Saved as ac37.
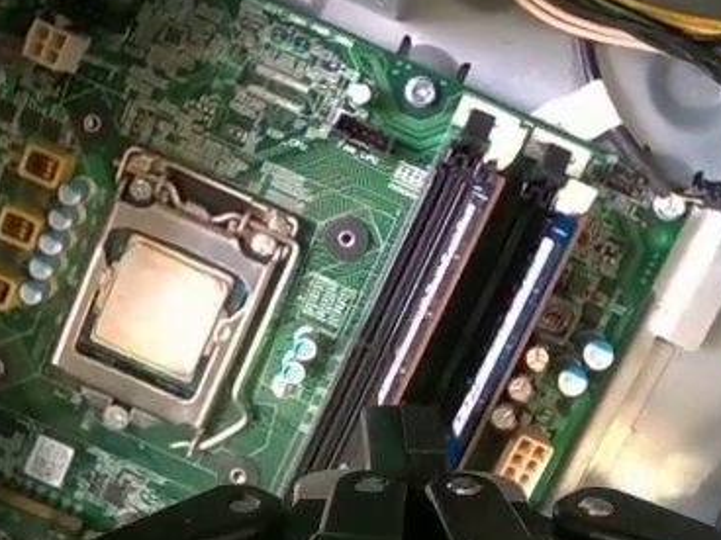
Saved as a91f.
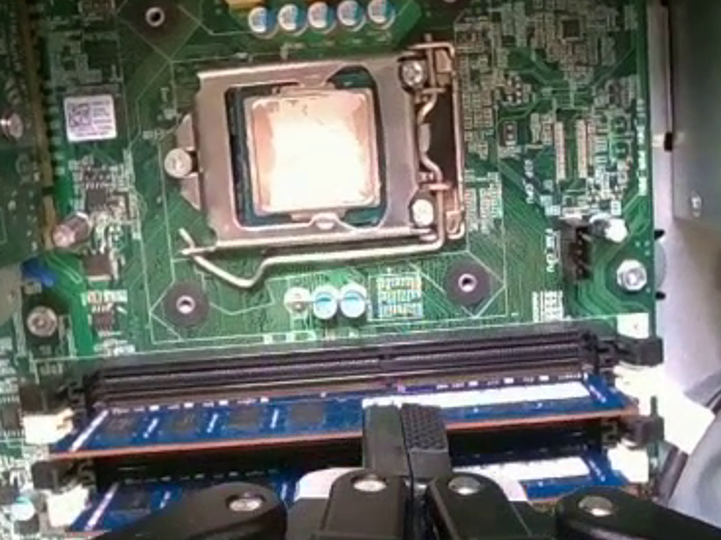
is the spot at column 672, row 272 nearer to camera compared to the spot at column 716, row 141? No.
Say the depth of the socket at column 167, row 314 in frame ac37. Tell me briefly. 20.9 centimeters.
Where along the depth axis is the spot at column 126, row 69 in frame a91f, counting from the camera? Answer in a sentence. The camera is 19.5 centimeters from the spot at column 126, row 69 in frame a91f.
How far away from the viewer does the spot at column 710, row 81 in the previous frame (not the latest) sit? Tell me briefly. 21.2 centimeters from the camera.
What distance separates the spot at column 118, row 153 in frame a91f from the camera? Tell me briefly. Maybe 19.9 centimeters.
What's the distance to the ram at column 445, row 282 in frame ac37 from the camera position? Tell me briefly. Roughly 18.7 centimeters.
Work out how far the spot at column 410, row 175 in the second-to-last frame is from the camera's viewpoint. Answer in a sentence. The spot at column 410, row 175 in the second-to-last frame sits about 20.6 centimeters away.
